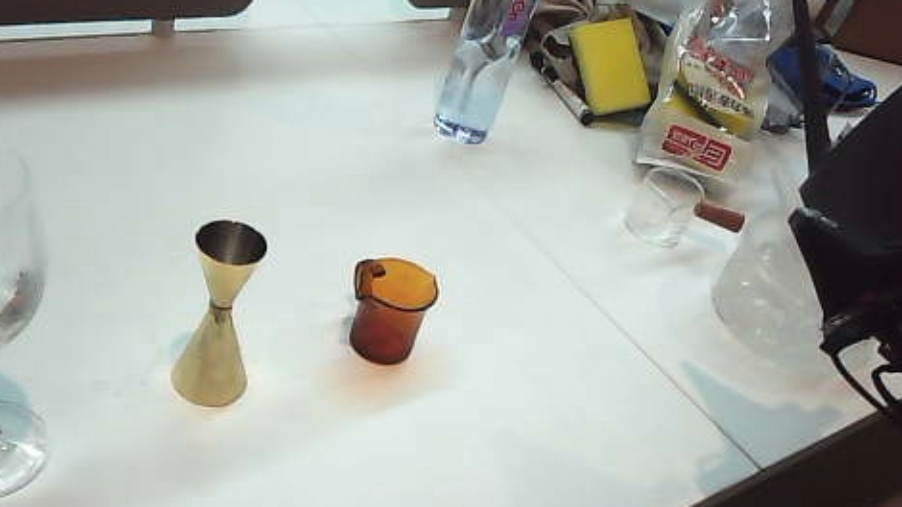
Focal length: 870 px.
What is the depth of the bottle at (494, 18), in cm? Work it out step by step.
Actual span ~ 5.8 cm
Opposite edges: (469, 9), (525, 30)
Span in pixels = sqrt((525 - 469)**2 + (30 - 9)**2) = 60 px
Distance = focal length * actual span / span in pixels = 870 * 5.8 / 60 = 84.1 cm
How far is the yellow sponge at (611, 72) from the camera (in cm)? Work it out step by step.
Actual span ~ 10.2 cm
Opposite edges: (599, 24), (621, 109)
Span in pixels = sqrt((621 - 599)**2 + (109 - 24)**2) = 88 px
Distance = focal length * actual span / span in pixels = 870 * 10.2 / 88 = 100.8 cm
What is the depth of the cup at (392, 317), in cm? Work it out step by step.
Actual span ~ 7.9 cm
Opposite edges: (389, 364), (397, 261)
Span in pixels = sqrt((397 - 389)**2 + (364 - 261)**2) = 103 px
Distance = focal length * actual span / span in pixels = 870 * 7.9 / 103 = 66.7 cm
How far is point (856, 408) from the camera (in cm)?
76.6
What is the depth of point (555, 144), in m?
0.974
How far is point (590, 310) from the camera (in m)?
0.776
